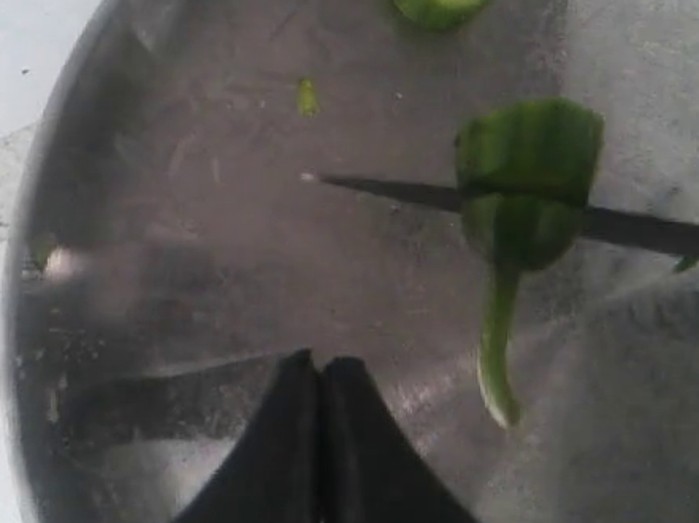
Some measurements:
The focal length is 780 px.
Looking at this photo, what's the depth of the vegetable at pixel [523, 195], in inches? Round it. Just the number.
7
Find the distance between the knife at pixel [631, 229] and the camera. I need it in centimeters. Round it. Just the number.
20
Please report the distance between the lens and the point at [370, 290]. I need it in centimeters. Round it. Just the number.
19
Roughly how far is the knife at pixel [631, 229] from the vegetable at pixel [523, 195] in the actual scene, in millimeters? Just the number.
34
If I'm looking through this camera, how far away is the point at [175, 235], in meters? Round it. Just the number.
0.18
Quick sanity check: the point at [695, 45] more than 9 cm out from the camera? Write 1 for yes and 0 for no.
1
